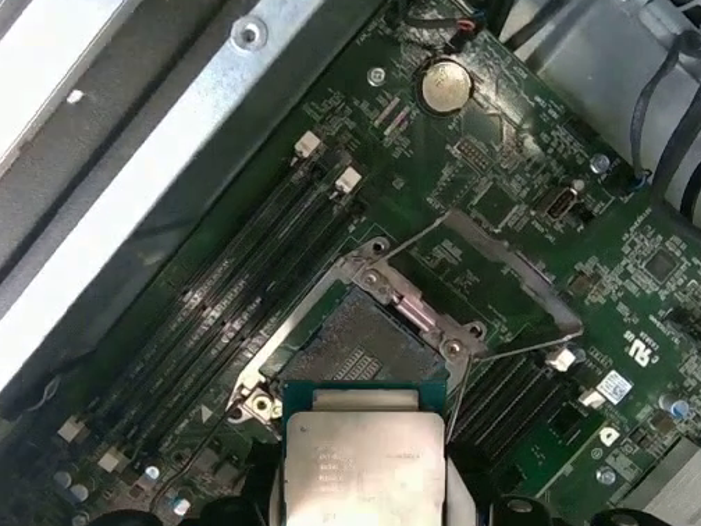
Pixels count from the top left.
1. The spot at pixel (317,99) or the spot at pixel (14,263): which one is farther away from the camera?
the spot at pixel (317,99)
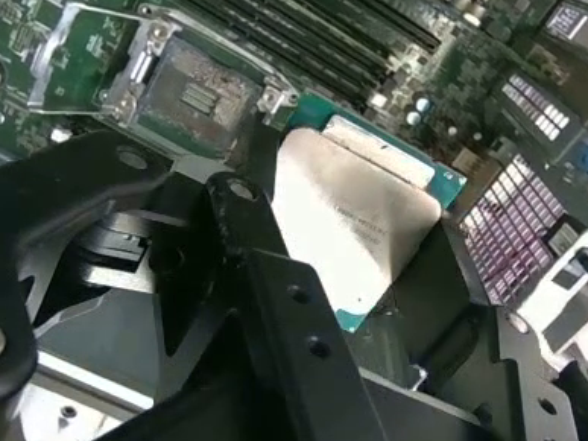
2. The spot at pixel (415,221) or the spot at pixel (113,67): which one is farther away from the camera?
the spot at pixel (113,67)
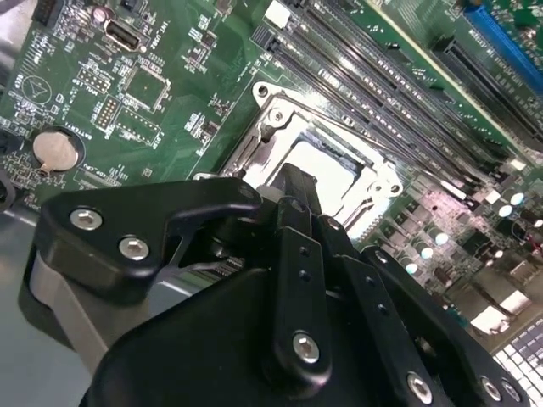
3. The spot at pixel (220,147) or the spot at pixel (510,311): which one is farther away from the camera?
the spot at pixel (510,311)
